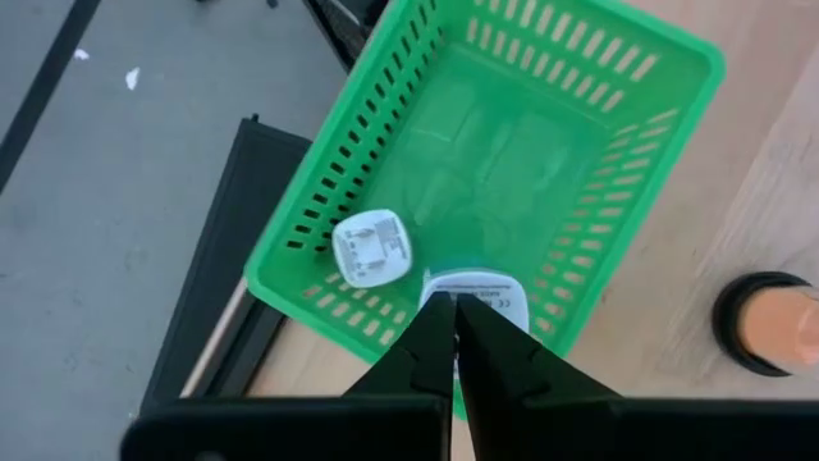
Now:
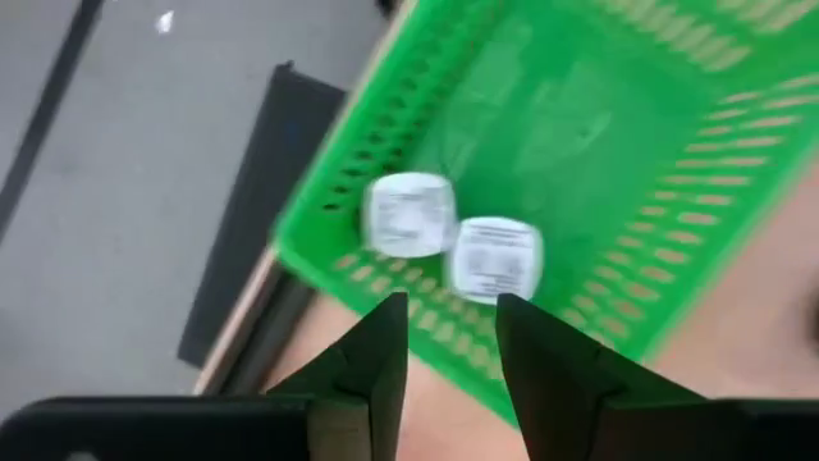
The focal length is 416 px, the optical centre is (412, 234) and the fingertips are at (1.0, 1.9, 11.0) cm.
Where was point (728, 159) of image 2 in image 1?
[619, 179]
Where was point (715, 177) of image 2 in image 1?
[612, 197]
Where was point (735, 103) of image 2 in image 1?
[621, 135]
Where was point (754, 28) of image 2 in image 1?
[624, 78]
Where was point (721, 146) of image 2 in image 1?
[614, 170]
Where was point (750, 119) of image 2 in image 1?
[631, 148]
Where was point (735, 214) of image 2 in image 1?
[621, 221]
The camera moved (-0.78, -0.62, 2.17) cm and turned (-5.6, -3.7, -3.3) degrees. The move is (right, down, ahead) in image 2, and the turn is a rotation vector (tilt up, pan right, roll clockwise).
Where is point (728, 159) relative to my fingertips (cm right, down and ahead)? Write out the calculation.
In image 1: (619, 179)
Lens distortion: small
Corrected for the turn = (619, 179) rotated by (5.6, 3.7, 3.3) degrees = (662, 148)
Parallax in x = 662 - 728 = -66 px
Pixels from centre = 662 - 412 = 250 px
Depth = (focal length × move right - pixels from centre × move ahead) / parallax = (416 × (-0.78) - 250 × 2.17) / (-66) = (-324.48 - 542.5) / (-66) = -866.98 / (-66) = 13.1 cm
Right of the camera ≈ 10.1 cm
Down from the camera ≈ -2.4 cm
Offset = (right, down, depth) - fingertips = (10.1, -2.4, 13.1) - (1.0, 1.9, 11.0) = (9.1, -4.3, 2.1) cm
If I closed now, would that point be between the fingertips? no
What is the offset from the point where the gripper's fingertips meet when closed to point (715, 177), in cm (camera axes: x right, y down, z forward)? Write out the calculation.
In image 1: (612, 197)
Lens distortion: small
Corrected for the turn = (612, 197) rotated by (5.6, 3.7, 3.3) degrees = (652, 167)
Parallax in x = 652 - 715 = -63 px
Pixels from centre = 652 - 412 = 240 px
Depth = (focal length × move right - pixels from centre × move ahead) / parallax = (416 × (-0.78) - 240 × 2.17) / (-63) = (-324.48 - 520.8) / (-63) = -845.28 / (-63) = 13.4 cm
Right of the camera ≈ 9.9 cm
Down from the camera ≈ -1.9 cm
Offset = (right, down, depth) - fingertips = (9.9, -1.9, 13.4) - (1.0, 1.9, 11.0) = (8.9, -3.8, 2.4) cm
If I closed now, would that point be between the fingertips? no
